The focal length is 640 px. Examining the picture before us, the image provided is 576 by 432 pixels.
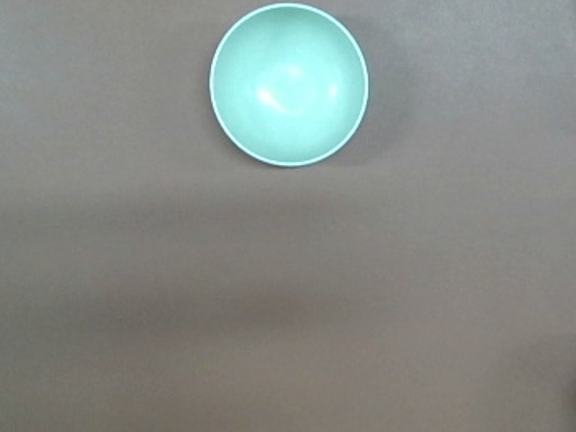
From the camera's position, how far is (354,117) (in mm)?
560

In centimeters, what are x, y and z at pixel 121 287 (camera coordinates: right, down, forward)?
(-16.6, 7.2, 65.6)

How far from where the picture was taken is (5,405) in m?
0.696

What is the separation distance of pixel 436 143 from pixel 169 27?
27.0 cm

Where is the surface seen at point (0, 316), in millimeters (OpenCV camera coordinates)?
(-294, 104, 677)

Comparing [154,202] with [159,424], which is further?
[159,424]

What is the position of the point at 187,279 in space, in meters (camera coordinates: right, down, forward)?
(-0.099, 0.064, 0.646)

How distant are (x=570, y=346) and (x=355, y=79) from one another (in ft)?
1.121

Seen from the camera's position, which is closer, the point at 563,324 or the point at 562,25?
the point at 562,25

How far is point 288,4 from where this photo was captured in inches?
21.63

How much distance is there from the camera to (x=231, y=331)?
0.650m

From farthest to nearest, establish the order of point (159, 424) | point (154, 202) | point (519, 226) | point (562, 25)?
point (159, 424) > point (154, 202) > point (519, 226) > point (562, 25)

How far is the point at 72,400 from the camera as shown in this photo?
685 millimetres

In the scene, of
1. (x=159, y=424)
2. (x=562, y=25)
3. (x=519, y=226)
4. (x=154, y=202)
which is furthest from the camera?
(x=159, y=424)

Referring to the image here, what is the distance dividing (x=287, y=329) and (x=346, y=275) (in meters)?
0.083

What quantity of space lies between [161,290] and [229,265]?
7.5 centimetres

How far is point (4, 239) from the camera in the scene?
0.661m

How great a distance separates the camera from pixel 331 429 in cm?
65.8

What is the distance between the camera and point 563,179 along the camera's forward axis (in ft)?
1.909

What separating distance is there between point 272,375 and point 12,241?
0.293 metres

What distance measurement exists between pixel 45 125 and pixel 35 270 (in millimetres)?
147

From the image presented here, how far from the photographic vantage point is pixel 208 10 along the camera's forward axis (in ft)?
1.957
